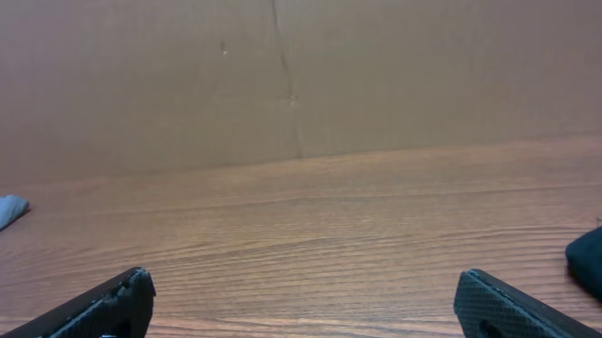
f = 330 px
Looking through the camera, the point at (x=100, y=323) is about 7.2 cm away.
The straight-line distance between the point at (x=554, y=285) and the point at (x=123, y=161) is 75.5 cm.
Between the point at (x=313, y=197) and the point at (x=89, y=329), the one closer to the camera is the point at (x=89, y=329).
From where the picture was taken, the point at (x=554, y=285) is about 29.6 cm away.
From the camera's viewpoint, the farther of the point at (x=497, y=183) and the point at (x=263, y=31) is the point at (x=263, y=31).
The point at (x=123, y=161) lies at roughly 70.9 cm from the camera.
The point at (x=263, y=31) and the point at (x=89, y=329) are 55.1 cm apart.
